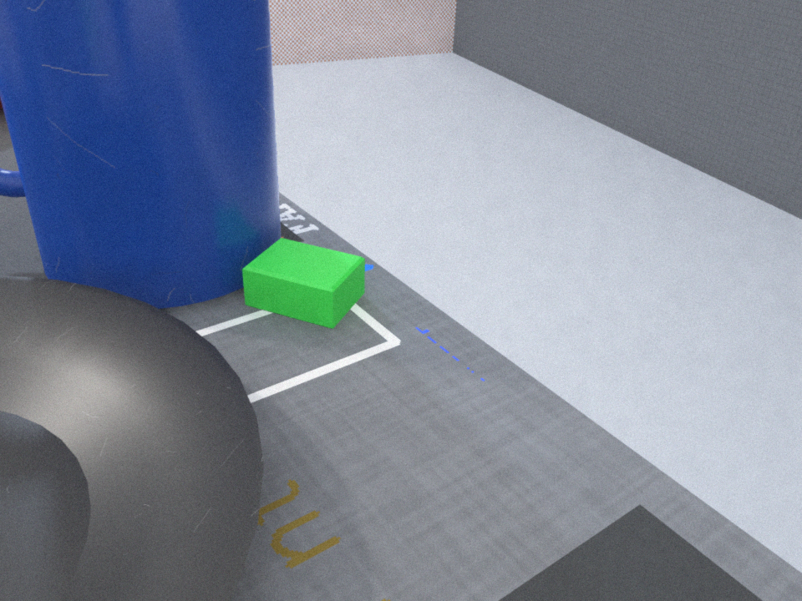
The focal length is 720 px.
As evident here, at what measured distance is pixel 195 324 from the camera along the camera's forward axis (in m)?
0.245

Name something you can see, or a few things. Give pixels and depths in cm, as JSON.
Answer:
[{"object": "block", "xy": [304, 282], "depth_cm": 24.1}]

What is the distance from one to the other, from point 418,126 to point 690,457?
6.470 ft

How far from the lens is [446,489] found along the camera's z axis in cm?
18.7

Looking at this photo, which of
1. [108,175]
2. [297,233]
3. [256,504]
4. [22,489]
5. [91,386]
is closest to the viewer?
[256,504]

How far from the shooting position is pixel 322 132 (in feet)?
9.478

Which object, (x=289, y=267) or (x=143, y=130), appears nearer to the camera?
(x=143, y=130)

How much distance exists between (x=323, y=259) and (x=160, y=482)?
0.349 ft

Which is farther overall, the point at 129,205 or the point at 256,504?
the point at 129,205

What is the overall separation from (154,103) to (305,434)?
107mm

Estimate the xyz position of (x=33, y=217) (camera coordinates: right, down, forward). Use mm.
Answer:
(-126, -29, 247)

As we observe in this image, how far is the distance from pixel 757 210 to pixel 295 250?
2497mm

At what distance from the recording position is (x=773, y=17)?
231.6cm

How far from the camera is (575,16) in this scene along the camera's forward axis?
315.4 centimetres

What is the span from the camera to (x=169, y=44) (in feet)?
0.679

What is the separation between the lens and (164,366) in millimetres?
197

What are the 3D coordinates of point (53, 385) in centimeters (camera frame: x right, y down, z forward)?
(-9.8, 2.4, 20.2)

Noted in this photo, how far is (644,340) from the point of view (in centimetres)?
172.5
